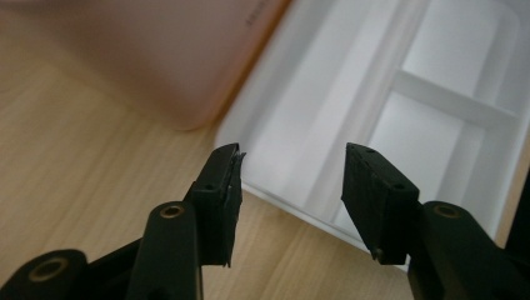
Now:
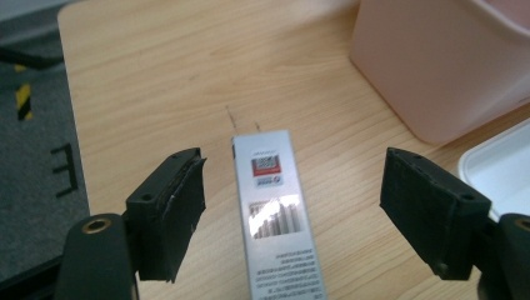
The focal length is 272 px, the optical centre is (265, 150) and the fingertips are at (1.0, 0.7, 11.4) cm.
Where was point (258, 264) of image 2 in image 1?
out of view
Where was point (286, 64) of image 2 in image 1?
out of view
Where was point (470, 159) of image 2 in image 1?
[239, 132]
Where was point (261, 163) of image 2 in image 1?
out of view
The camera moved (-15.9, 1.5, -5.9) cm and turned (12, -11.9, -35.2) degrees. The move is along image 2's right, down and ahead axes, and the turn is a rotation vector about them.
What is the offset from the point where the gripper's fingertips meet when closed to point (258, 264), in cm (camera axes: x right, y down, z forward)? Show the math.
Same point in image 1: out of view, so can't triangulate
Depth ≈ 13.3 cm
Right of the camera = (x - centre x) · depth / focal length = (258 - 265) · 13.3 / 272 = -0.3 cm
Down from the camera = (y - centre y) · depth / focal length = (264 - 150) · 13.3 / 272 = 5.6 cm
From the fingertips = (right, down, depth) - fingertips = (-0.3, 5.6, 13.3) - (1.0, 0.7, 11.4) = (-1.3, 4.9, 1.9) cm
Would the fingertips close on that exact spot? no
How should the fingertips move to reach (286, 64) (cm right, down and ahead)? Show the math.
Same point in image 1: out of view, so can't triangulate
Depth ≈ 31.0 cm
Right of the camera = (x - centre x) · depth / focal length = (286 - 265) · 31.0 / 272 = 2.4 cm
Down from the camera = (y - centre y) · depth / focal length = (64 - 150) · 31.0 / 272 = -9.8 cm
From the fingertips = (right, down, depth) - fingertips = (2.4, -9.8, 31.0) - (1.0, 0.7, 11.4) = (1.4, -10.5, 19.6) cm
Would the fingertips close on that exact spot? no
